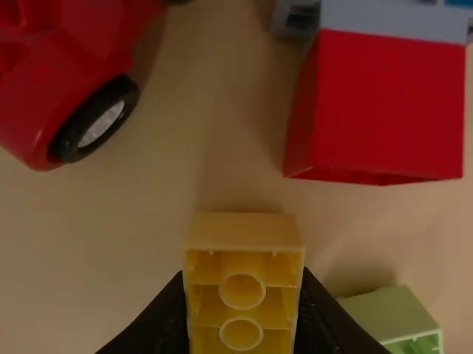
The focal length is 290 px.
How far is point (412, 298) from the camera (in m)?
0.095
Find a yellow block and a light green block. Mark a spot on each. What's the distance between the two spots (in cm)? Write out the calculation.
Yellow block: pixel (244, 232), depth ≈ 8.0 cm
Light green block: pixel (392, 318), depth ≈ 8.9 cm
Gap across the image ≈ 5.4 cm
Depth gap = 8.9 - 8.0 = 0.9 cm
Total distance = √(gap across the image² + depth gap²) = √(5.4² + 0.9²) = 5.5 cm
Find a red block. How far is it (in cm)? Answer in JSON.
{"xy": [384, 107], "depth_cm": 6.0}
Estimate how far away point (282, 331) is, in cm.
7.7
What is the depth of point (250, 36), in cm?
7.9
